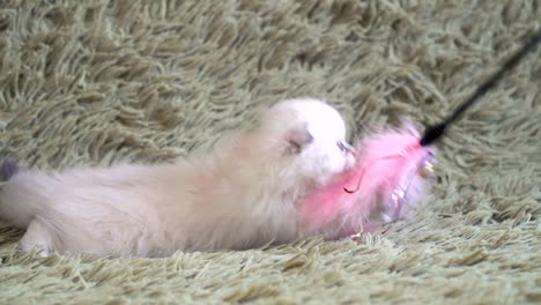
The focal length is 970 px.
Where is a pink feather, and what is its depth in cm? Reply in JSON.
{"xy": [370, 186], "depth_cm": 72.0}
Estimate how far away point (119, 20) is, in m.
0.89
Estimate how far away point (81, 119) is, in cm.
85.4
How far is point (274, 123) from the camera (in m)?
0.75
